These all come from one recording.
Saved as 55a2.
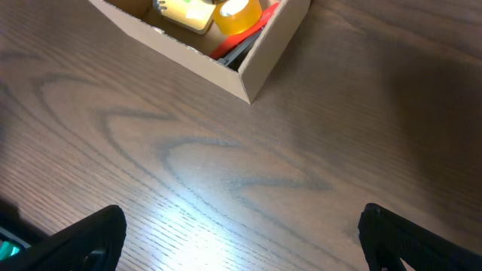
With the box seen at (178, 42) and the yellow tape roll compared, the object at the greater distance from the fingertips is the yellow tape roll.
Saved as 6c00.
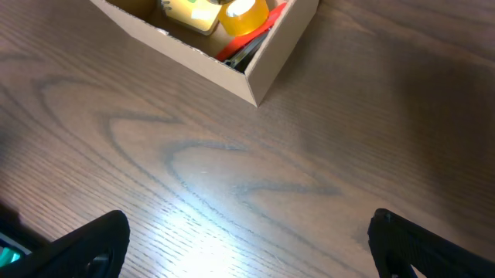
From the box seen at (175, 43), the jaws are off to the right as seen in the photo.
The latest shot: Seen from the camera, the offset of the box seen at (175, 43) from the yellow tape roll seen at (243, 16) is 5.7 cm to the left, 4.6 cm down and 4.7 cm back.
